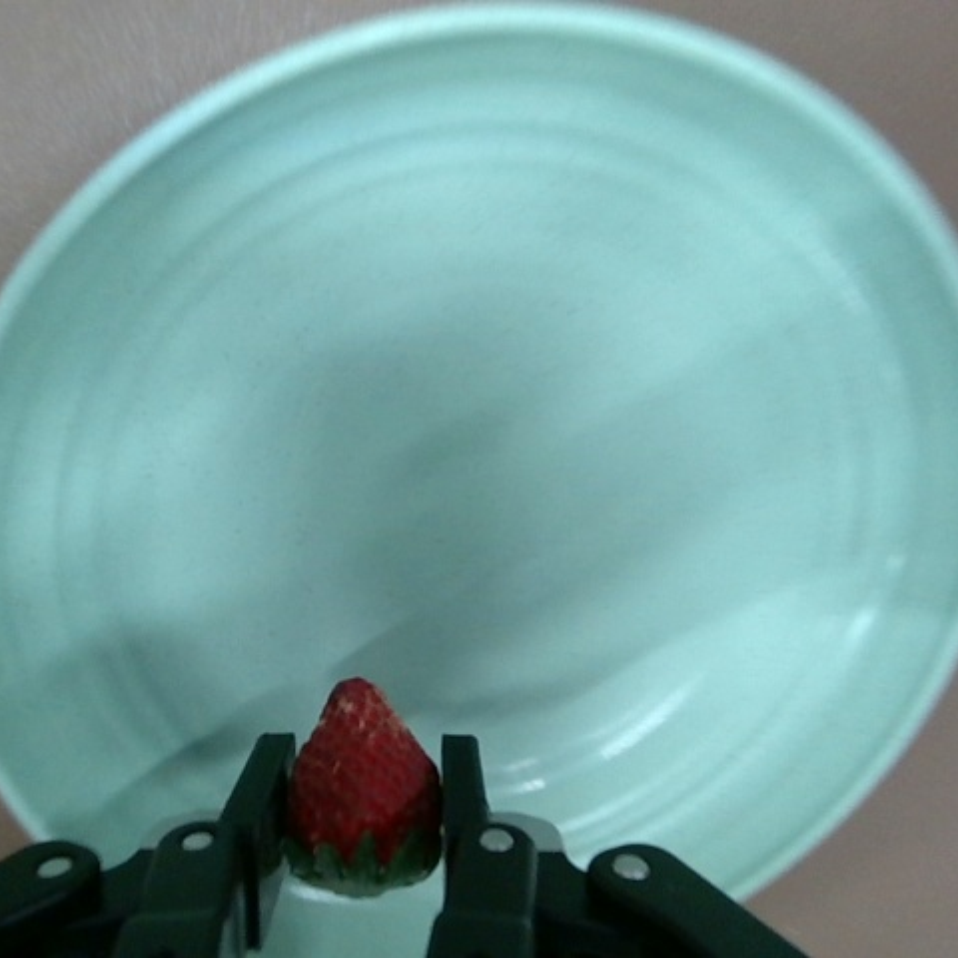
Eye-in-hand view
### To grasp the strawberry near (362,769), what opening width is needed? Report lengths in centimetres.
2.8 cm

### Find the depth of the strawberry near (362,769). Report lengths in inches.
5.4 in

